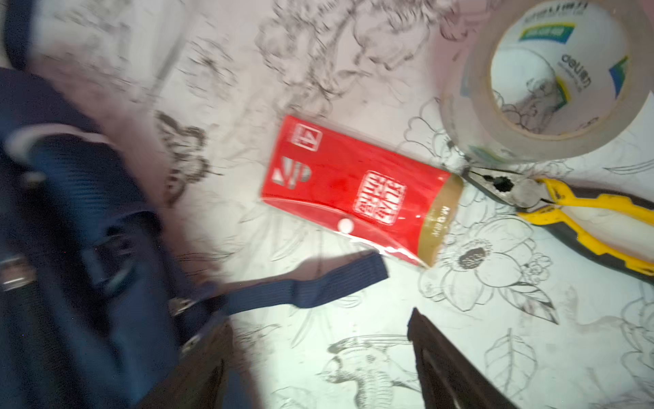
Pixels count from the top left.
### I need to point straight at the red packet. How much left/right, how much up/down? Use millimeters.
To point right at the red packet, I need to shift 31 millimetres right and 2 millimetres up.

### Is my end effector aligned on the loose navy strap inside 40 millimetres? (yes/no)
no

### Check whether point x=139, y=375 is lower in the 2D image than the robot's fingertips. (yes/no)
Yes.

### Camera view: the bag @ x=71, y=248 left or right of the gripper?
For alignment with the bag, the direction of travel is left.

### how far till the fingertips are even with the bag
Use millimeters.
The fingertips would draw even with the bag after a forward move of 73 millimetres.

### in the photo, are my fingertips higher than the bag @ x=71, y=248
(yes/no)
No.

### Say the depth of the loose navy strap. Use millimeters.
From the viewpoint of this photo, the loose navy strap is 212 millimetres away.

